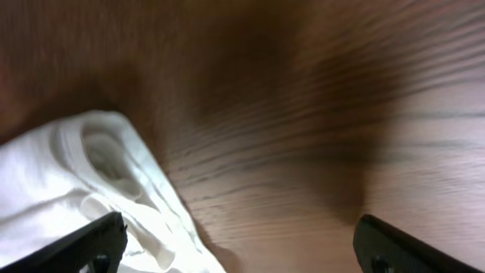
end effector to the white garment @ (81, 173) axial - 0.035m
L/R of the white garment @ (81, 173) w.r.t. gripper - left
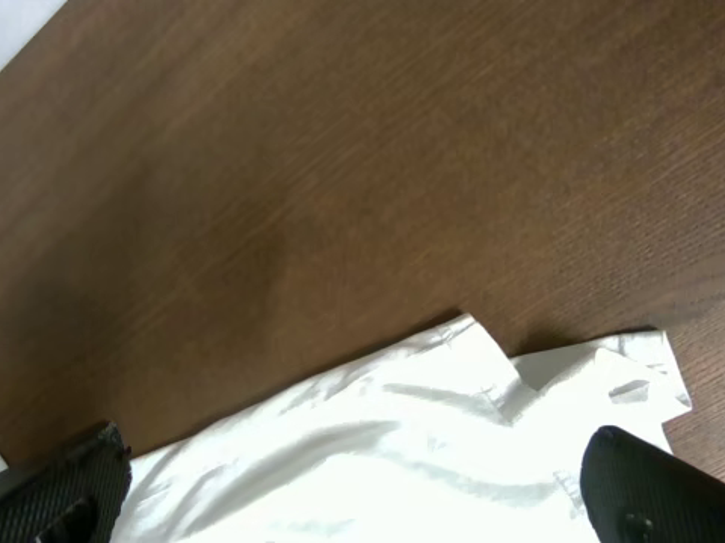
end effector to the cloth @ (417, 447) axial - 0.136m
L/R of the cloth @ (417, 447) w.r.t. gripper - right
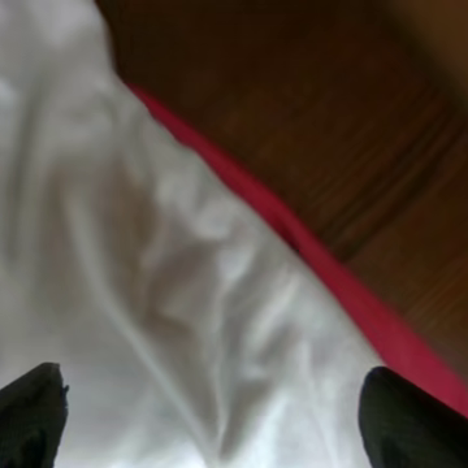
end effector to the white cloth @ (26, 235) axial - 0.072m
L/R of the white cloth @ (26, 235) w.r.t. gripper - left
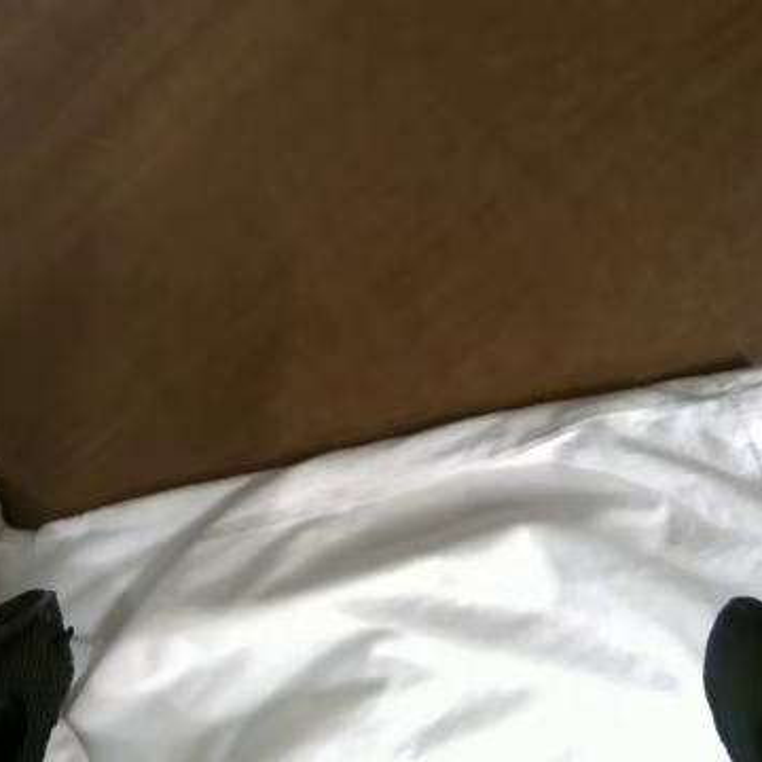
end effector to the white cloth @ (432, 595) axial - 0.146m
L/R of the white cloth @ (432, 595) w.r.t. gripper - right
